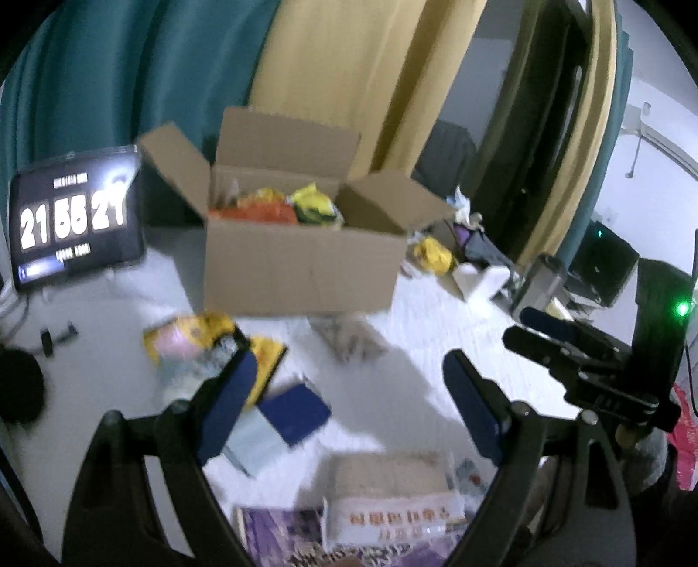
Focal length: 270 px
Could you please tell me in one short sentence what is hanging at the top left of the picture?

It is a teal curtain.

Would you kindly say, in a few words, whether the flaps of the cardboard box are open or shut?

They are open.

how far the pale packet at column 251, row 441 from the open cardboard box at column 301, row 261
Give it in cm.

About 19 cm.

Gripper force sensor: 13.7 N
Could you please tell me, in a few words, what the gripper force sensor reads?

It reads 13.7 N.

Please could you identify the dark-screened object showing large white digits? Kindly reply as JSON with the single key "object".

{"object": "digital clock display"}

